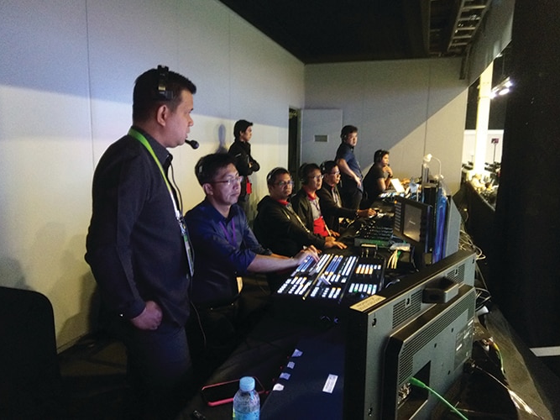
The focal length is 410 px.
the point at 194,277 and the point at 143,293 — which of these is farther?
the point at 194,277

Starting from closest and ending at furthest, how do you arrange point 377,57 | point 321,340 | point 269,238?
point 321,340
point 269,238
point 377,57

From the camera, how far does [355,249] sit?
92.6 inches

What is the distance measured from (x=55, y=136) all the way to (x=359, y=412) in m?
2.34

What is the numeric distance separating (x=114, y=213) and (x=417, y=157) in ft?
21.6

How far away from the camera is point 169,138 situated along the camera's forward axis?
4.41 ft

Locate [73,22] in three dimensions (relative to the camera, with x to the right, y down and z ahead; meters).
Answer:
(-1.21, -1.10, 2.40)

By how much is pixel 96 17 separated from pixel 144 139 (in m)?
1.77

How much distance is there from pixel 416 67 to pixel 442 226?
237 inches

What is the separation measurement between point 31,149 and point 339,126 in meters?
5.69

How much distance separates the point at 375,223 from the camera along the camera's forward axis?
287 cm

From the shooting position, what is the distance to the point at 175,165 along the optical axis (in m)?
3.49

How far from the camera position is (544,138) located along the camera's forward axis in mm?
1344

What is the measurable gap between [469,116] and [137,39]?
6.44 m

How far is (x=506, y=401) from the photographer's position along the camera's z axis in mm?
979

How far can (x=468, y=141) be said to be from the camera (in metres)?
7.31

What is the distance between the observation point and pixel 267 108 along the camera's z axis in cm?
561

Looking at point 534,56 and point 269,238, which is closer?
point 534,56

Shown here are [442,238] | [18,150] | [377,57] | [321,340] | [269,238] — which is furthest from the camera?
[377,57]

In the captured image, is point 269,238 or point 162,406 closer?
point 162,406

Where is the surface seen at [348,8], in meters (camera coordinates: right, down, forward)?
(0.72, -2.11, 4.30)

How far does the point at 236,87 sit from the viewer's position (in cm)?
461

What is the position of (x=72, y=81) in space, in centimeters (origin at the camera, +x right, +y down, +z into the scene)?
(-122, -75, 242)
